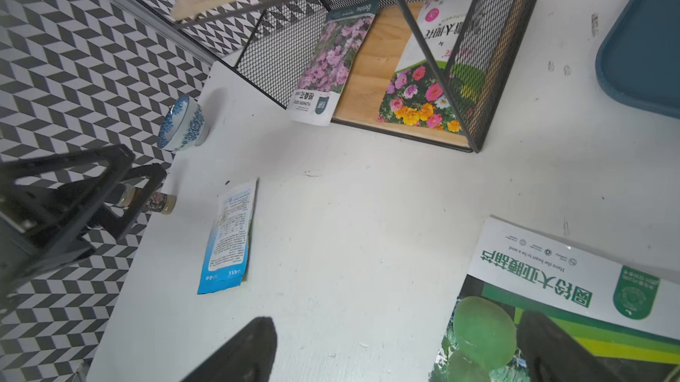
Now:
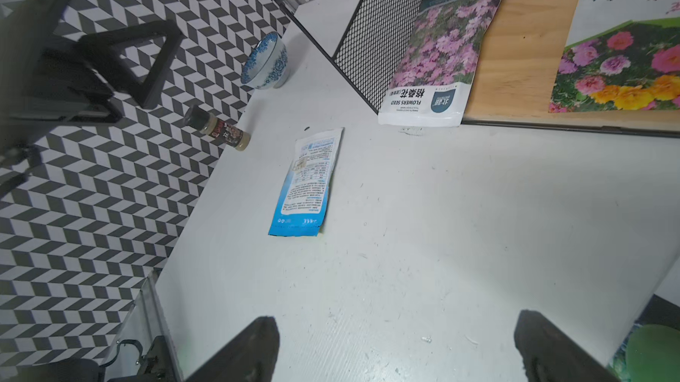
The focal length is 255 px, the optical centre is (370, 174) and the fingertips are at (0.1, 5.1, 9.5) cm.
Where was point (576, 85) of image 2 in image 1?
[390, 103]
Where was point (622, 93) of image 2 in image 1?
[407, 112]
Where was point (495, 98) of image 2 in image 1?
[353, 106]
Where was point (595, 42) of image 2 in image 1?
[408, 71]
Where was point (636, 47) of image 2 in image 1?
[423, 79]
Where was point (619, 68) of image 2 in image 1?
[411, 94]
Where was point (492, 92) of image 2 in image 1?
[352, 101]
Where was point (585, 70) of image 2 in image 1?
[397, 92]
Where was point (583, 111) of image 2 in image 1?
[390, 123]
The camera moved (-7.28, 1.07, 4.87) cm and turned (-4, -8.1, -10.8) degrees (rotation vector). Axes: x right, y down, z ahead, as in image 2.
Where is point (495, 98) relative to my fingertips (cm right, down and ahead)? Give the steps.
In image 1: (353, 106)
Lens distortion: small
Corrected for the turn = (353, 106) rotated by (4, 8.1, 10.8) degrees = (404, 88)
Shift in x = 404 − 495 = -91 px
Pixels from centre = 404 − 370 = 34 px
Depth = (focal length × move right − pixels from centre × move ahead) ÷ shift = (255 × (-7.28) − 34 × 4.87) ÷ (-91) = (-1856.4 − 165.58) ÷ (-91) = -2021.98 ÷ (-91) = 22.2 cm
Right of the camera ≈ 10.9 cm
Down from the camera ≈ -6.2 cm
From the fingertips = (right, down, depth) − fingertips = (10.9, -6.2, 22.2) − (0.1, 5.1, 9.5) = (10.8, -11.3, 12.7) cm
Would the fingertips close on that exact spot? no
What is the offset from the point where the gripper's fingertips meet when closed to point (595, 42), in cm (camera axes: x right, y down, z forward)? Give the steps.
In image 1: (408, 71)
Lens distortion: small
Corrected for the turn = (408, 71) rotated by (4, 8.1, 10.8) degrees = (470, 59)
Shift in x = 470 − 595 = -125 px
Pixels from centre = 470 − 370 = 100 px
Depth = (focal length × move right − pixels from centre × move ahead) ÷ shift = (255 × (-7.28) − 100 × 4.87) ÷ (-125) = (-1856.4 − 487) ÷ (-125) = -2343.4 ÷ (-125) = 18.7 cm
Right of the camera ≈ 16.5 cm
Down from the camera ≈ -9.2 cm
From the fingertips = (right, down, depth) − fingertips = (16.5, -9.2, 18.7) − (0.1, 5.1, 9.5) = (16.4, -14.3, 9.2) cm
Would the fingertips close on that exact spot? no
